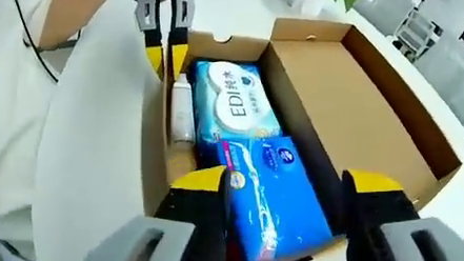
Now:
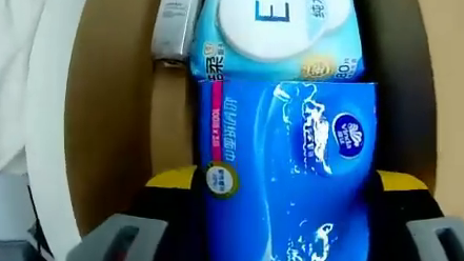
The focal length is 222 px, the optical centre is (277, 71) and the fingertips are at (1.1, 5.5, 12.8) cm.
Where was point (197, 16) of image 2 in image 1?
[195, 117]
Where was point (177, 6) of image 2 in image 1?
[183, 114]
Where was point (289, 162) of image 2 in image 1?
[265, 169]
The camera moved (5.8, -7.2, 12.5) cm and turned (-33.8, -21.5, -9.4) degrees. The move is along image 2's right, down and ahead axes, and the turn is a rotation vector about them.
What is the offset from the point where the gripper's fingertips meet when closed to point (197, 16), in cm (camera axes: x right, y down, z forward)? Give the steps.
Same point in image 1: (195, 117)
Lens distortion: small
Without the rotation = (195, 117) rotated by (33.8, 21.5, 9.4) degrees = (286, -26)
Parallax in x = 286 - 197 = 89 px
Pixels from centre = 286 - 277 = 9 px
Depth = (focal length × move right - pixels from centre × move ahead) / parallax = (222 × 5.8 - 9 × 12.5) / 89 = (1287.6 - 112.5) / 89 = 1175.1 / 89 = 13.2 cm
Right of the camera ≈ -5.2 cm
Down from the camera ≈ -3.6 cm
Offset = (right, down, depth) - fingertips = (-5.2, -3.6, 13.2) - (1.1, 5.5, 12.8) = (-6.3, -9.1, 0.4) cm
Between the fingers? no
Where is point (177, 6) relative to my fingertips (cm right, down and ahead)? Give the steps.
Same point in image 1: (183, 114)
Lens distortion: large, but it mostly cancels out here
Without the rotation = (183, 114) rotated by (33.8, 21.5, 9.4) degrees = (275, -31)
Parallax in x = 275 - 177 = 98 px
Pixels from centre = 275 - 277 = -2 px
Depth = (focal length × move right - pixels from centre × move ahead) / parallax = (222 × 5.8 - (-2) × 12.5) / 98 = (1287.6 - (-25)) / 98 = 1312.6 / 98 = 13.4 cm
Right of the camera ≈ -6.7 cm
Down from the camera ≈ -4.4 cm
Offset = (right, down, depth) - fingertips = (-6.7, -4.4, 13.4) - (1.1, 5.5, 12.8) = (-7.8, -9.9, 0.6) cm
Between the fingers? no
